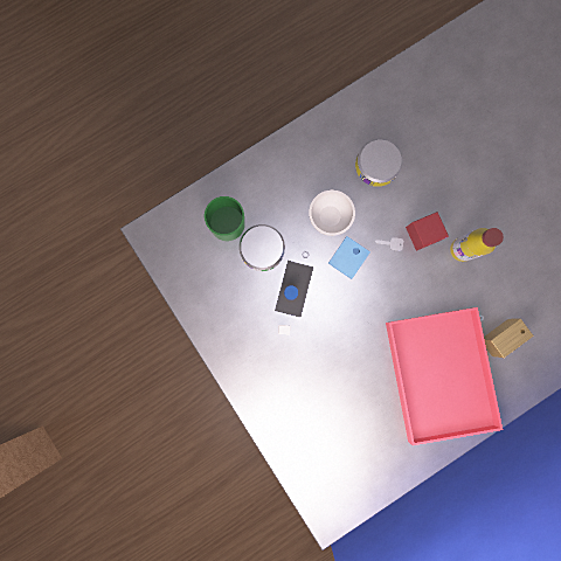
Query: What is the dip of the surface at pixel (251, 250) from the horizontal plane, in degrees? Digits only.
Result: 0
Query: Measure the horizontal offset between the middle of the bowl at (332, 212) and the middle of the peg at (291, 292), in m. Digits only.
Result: 0.170
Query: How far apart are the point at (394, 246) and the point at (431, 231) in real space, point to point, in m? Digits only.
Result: 0.076
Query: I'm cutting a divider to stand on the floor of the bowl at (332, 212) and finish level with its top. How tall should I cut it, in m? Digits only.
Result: 0.031
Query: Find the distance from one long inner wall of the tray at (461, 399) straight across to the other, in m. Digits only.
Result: 0.157
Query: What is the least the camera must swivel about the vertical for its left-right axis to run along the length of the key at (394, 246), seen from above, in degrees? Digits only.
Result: 8
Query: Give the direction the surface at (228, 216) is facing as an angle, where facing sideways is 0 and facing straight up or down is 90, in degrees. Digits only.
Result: 90
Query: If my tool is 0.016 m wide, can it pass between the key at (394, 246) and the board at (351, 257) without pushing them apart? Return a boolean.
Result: True
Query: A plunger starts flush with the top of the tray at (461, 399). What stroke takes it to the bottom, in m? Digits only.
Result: 0.025
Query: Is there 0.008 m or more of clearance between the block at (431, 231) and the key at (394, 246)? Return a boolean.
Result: True
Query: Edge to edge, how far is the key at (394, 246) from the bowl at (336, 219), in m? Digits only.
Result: 0.061
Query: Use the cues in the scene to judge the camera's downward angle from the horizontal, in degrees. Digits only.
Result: 85
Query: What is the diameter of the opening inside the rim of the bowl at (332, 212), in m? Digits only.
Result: 0.077
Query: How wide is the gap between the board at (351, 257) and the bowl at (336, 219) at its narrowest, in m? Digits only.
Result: 0.011
